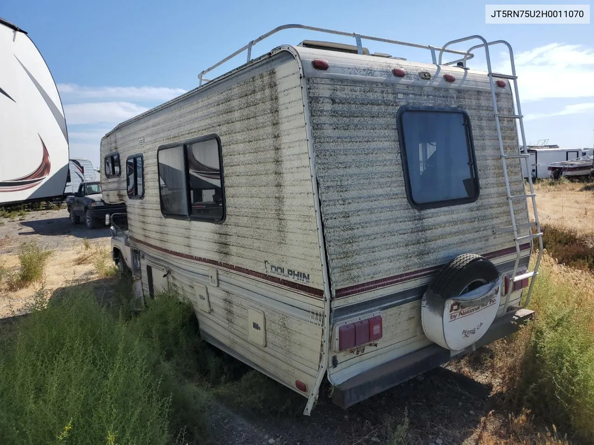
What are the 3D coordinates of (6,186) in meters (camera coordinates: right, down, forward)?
(-6.60, -0.82, 9.63)

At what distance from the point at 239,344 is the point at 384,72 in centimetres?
250

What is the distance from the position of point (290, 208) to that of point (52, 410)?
73.6 inches

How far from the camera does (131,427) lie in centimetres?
237

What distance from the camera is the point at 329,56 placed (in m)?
2.86

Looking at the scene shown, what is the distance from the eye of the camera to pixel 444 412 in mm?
3480

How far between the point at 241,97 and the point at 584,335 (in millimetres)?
3377

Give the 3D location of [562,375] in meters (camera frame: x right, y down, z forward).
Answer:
(2.05, 1.18, 3.29)

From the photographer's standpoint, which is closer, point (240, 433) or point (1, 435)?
point (1, 435)

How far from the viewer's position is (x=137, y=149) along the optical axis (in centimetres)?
542

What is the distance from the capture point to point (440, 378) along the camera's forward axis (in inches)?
157

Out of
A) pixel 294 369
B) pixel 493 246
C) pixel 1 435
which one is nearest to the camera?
pixel 1 435

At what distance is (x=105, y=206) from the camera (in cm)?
1501

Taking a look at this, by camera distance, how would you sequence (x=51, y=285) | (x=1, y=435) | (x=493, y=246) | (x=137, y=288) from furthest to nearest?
(x=51, y=285)
(x=137, y=288)
(x=493, y=246)
(x=1, y=435)

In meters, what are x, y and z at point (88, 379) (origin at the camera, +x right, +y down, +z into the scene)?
(-1.39, 1.05, 2.83)

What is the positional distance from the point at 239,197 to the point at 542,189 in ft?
65.3

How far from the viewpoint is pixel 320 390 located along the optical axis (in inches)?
149

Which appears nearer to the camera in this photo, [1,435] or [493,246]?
[1,435]

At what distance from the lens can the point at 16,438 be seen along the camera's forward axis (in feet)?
7.50

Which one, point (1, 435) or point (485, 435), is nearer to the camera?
point (1, 435)

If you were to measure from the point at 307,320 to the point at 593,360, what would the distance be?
2268 mm

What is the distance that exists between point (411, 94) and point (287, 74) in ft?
3.30

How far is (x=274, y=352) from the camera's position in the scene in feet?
10.7
